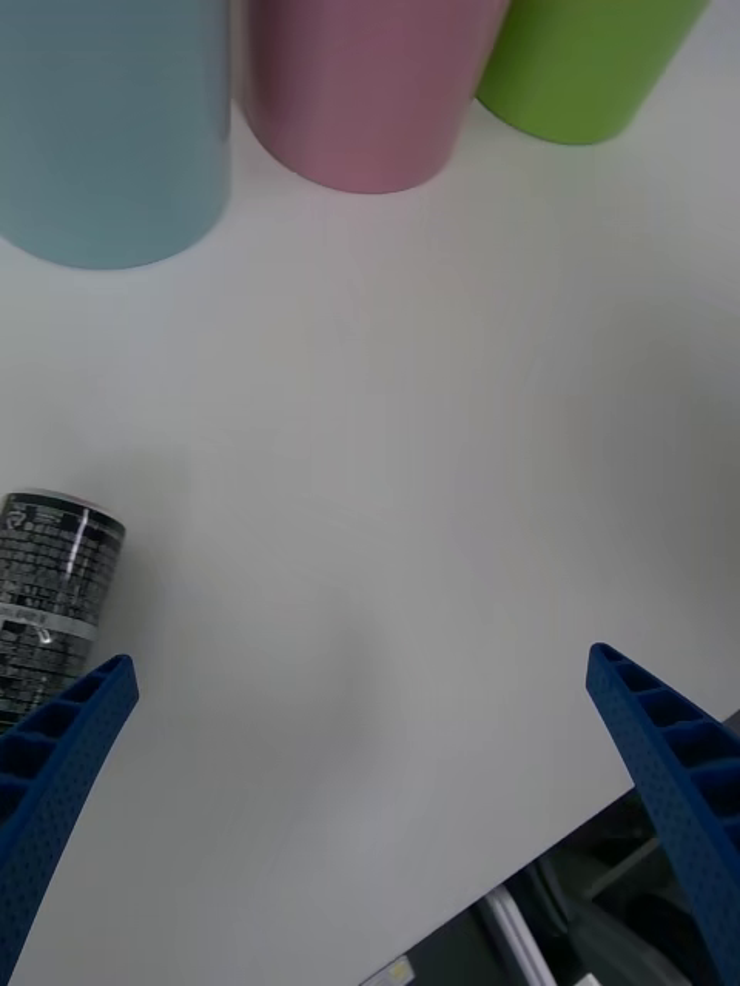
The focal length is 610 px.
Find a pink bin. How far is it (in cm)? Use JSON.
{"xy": [364, 93], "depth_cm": 32.7}
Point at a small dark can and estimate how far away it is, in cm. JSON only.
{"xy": [47, 618], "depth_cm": 23.2}
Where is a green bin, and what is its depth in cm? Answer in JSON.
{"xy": [586, 63], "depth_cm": 38.3}
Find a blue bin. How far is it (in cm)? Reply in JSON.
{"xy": [116, 137], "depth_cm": 26.6}
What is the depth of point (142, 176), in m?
0.289
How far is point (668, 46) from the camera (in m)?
0.387
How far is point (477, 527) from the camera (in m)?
0.311
